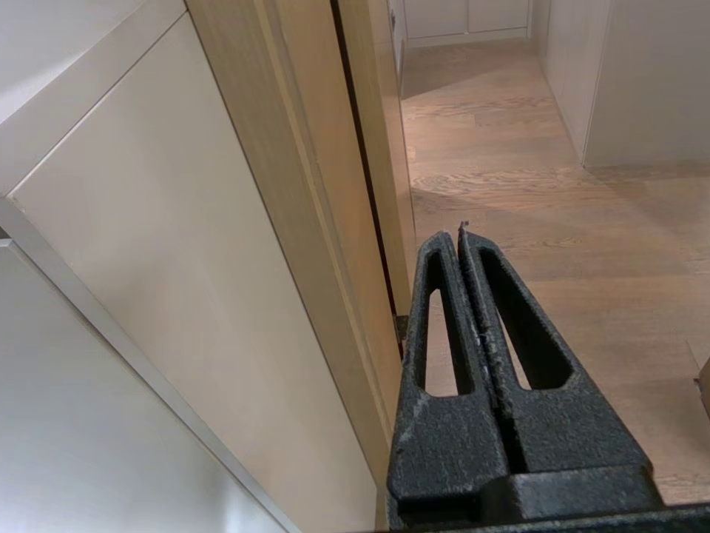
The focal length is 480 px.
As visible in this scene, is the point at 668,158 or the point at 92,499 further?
the point at 668,158

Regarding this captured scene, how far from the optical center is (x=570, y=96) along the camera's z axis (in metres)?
1.52

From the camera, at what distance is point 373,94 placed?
0.50 metres

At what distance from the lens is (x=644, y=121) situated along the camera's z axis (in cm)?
131.1

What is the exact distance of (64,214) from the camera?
0.20 meters

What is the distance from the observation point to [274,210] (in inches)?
14.80

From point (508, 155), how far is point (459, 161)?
0.546 feet

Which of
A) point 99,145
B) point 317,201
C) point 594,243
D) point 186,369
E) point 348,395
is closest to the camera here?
point 99,145

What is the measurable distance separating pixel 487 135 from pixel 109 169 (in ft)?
5.33

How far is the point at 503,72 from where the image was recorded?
1.96 metres

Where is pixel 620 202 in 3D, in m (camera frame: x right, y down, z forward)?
(0.794, -0.192, 1.361)

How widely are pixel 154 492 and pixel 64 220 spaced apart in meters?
0.23

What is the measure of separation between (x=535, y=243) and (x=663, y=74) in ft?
1.81

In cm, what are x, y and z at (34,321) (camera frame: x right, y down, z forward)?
(-14.8, 2.6, 23.2)

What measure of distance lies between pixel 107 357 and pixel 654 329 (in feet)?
3.87

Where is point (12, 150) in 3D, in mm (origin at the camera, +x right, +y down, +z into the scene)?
(-125, -43, 185)

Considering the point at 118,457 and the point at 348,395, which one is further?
the point at 348,395

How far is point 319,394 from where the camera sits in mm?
519

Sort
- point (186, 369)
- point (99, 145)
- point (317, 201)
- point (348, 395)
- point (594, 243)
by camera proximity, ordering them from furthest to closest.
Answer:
point (594, 243)
point (348, 395)
point (317, 201)
point (186, 369)
point (99, 145)

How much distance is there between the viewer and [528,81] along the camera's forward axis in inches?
74.32

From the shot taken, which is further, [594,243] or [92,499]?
[594,243]

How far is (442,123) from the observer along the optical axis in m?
1.77

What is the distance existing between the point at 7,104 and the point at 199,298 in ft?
0.46
